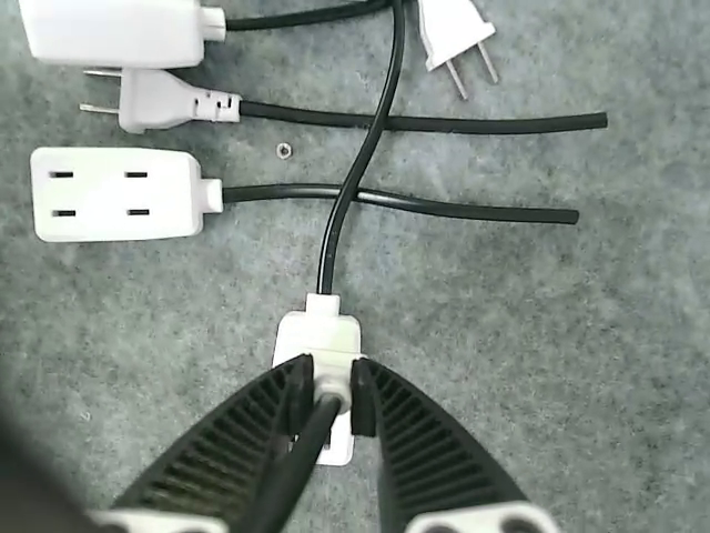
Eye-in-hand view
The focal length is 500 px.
How far apart are the plain white block near (111,32) and the spot at pixel (182,71) in real space, point to point, in centimetres? A rough figure will do. Just the number.
3

The spot at pixel (541,416) is how far from the spot at pixel (670,412), in centimetres? A rough figure will do. Just the number.
5

Please give distance of the spot at pixel (640,390) from the spot at pixel (411,408). I need it in centimetres. A rough figure will do. Just the number.
14

Give the depth of the plain white block near (111,32) relative to the camera. I need it in centimetres. A rough figure will do. Just the number.
15

Compute the depth of the spot at pixel (63,139) in camera coordinates. I need it in centimetres. A rough figure will do. Just the number.
18

Estimate depth: the spot at pixel (640,390). I need it in centimetres. A rough figure will do. Just the number.
20

From where this photo was taken, how far away is the spot at pixel (48,117), in centimetres? A rough figure will do. Just the number.
18

